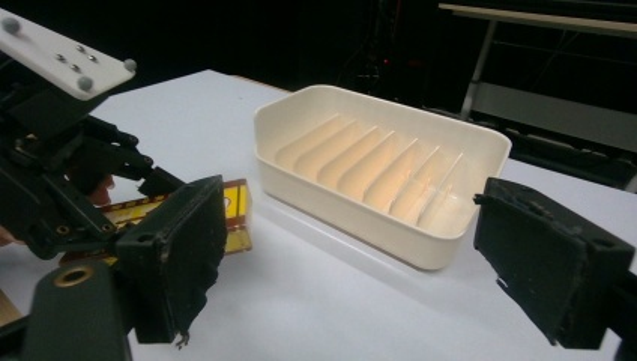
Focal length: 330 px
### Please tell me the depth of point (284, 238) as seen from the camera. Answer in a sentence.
Point (284, 238) appears at a camera distance of 0.318 meters.

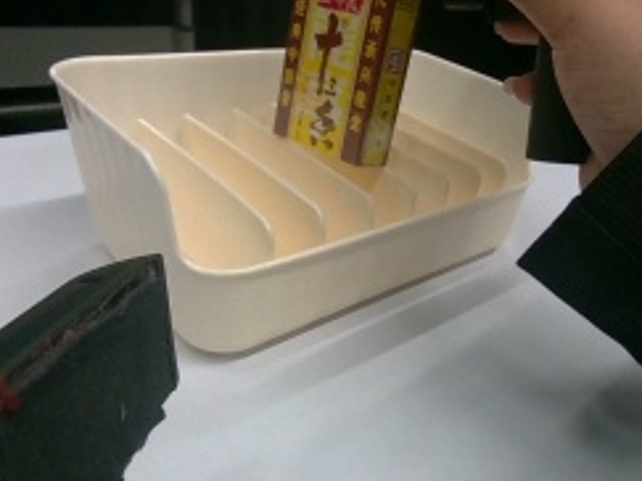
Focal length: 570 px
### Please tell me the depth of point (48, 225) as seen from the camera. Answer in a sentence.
Point (48, 225) appears at a camera distance of 0.334 meters.

